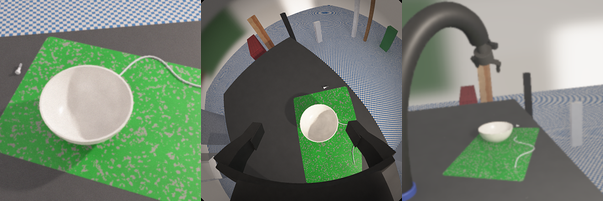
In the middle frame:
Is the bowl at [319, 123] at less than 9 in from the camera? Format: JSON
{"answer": false}
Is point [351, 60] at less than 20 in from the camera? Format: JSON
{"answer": false}
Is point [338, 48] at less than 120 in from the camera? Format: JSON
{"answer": true}
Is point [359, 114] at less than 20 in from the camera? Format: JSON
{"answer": true}
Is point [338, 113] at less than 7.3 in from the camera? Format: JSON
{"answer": false}
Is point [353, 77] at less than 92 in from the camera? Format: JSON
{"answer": true}
